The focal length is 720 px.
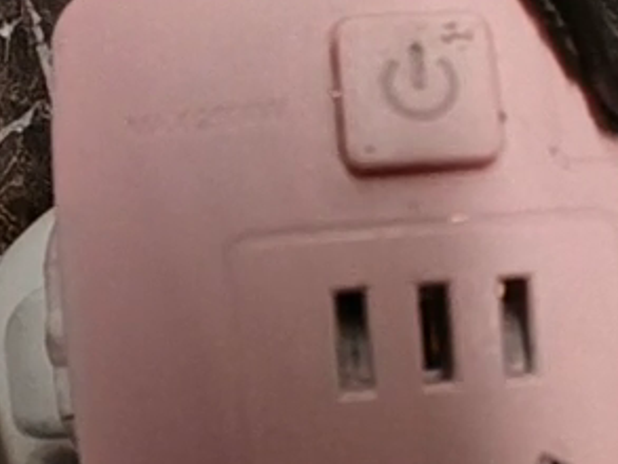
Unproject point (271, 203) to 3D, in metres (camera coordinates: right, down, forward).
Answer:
(-0.003, -0.002, 0.055)

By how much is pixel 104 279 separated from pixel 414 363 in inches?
0.99

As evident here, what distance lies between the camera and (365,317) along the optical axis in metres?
0.056

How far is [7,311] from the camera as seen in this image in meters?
0.078

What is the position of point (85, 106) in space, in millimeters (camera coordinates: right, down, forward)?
(-18, -10, 56)

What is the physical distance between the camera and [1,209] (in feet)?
0.806

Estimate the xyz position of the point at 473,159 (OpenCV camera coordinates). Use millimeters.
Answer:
(12, -6, 53)

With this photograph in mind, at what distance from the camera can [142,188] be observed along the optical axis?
0.056m

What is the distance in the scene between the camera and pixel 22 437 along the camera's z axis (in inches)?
3.04

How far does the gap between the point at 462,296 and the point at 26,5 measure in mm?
288

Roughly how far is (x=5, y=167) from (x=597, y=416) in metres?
0.245

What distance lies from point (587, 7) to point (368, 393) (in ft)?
0.111

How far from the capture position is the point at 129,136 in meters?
0.056

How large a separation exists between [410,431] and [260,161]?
0.024 metres

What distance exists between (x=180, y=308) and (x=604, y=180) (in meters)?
0.035

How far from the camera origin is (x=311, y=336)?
0.055 meters

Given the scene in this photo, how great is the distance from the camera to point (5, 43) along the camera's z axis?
0.274m

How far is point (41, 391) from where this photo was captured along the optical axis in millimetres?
74
